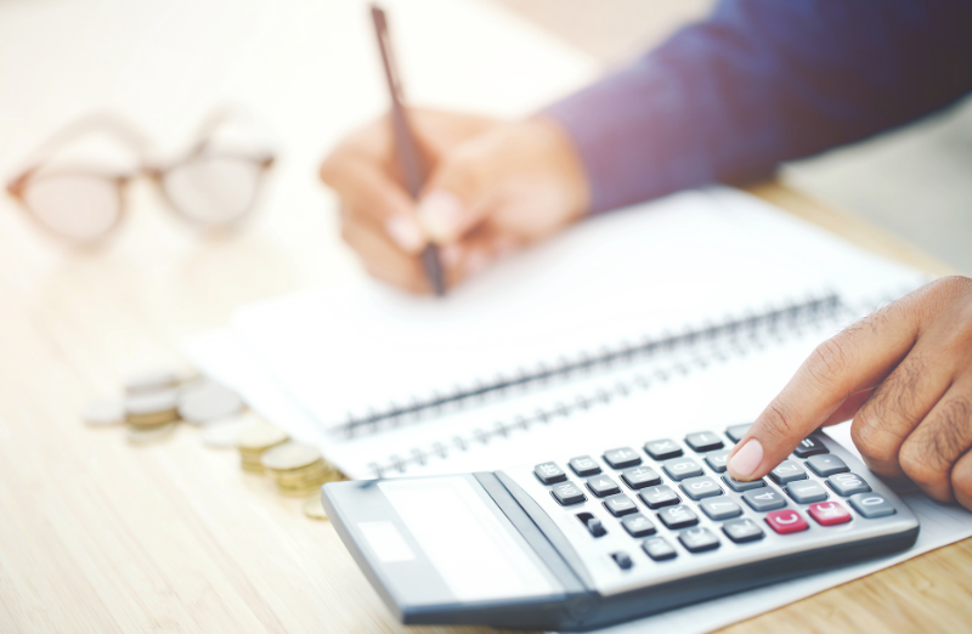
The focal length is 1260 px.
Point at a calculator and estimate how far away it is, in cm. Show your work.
Position in the image: (614, 532)
Opposite edges: (351, 552), (905, 508)
Size in the image = sqrt((905 - 351)^2 + (552 - 508)^2) = 556 px
Physical size: about 15.1 cm
Distance = focal length * physical size / size in the image = 1260 * 15.1 / 556 = 34.2 cm
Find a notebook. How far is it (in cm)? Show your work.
Position in the image: (558, 340)
Opposite edges: (205, 371), (916, 273)
Size in the image = sqrt((916 - 205)^2 + (371 - 273)^2) = 718 px
Physical size: about 25.6 cm
Distance = focal length * physical size / size in the image = 1260 * 25.6 / 718 = 44.9 cm
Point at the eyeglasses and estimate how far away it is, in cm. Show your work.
Position in the image: (102, 190)
Opposite edges: (7, 190), (267, 170)
Size in the image = sqrt((267 - 7)^2 + (190 - 170)^2) = 261 px
Physical size: about 11.5 cm
Distance = focal length * physical size / size in the image = 1260 * 11.5 / 261 = 55.5 cm
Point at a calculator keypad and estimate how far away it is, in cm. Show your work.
Position in the image: (700, 502)
Opposite edges: (518, 480), (886, 498)
Size in the image = sqrt((886 - 518)^2 + (498 - 480)^2) = 368 px
Physical size: about 10.3 cm
Distance = focal length * physical size / size in the image = 1260 * 10.3 / 368 = 35.3 cm
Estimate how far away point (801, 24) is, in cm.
59.0
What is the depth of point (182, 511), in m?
0.389
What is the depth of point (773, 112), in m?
0.593
